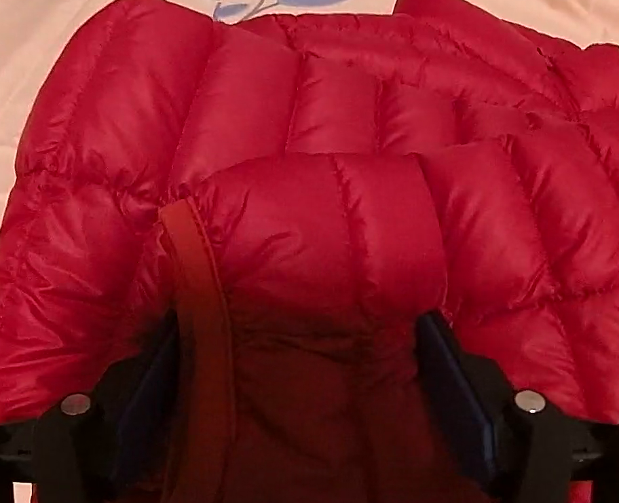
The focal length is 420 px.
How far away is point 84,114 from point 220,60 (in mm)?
47

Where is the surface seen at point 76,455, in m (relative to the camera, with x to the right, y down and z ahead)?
(-0.038, 0.035, 0.056)

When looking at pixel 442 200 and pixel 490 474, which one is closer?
pixel 490 474

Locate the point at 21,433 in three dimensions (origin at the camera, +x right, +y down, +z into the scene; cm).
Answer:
(-5.8, 3.8, 6.4)

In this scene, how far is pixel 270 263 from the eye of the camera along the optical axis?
0.10m

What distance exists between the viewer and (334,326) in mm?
106

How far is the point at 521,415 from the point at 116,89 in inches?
4.98

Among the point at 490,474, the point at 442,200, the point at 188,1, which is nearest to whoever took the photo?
the point at 490,474

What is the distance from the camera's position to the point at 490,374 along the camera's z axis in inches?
3.19

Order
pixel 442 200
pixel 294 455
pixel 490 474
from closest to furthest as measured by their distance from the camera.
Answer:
pixel 490 474, pixel 294 455, pixel 442 200

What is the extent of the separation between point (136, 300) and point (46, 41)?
228mm

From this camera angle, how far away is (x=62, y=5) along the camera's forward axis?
237mm

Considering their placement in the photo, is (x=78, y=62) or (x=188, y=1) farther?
(x=188, y=1)

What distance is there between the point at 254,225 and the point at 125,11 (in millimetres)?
88

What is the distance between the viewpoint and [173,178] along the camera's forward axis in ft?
0.35

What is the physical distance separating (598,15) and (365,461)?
0.52 meters

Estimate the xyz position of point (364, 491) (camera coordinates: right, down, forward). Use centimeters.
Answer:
(1.3, 5.8, 8.8)

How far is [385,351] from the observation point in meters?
0.11

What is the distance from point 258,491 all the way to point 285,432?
0.02 metres

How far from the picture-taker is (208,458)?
0.281ft

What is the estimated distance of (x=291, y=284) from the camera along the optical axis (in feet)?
0.34

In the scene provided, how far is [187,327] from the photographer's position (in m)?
0.10

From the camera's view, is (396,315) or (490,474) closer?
(490,474)
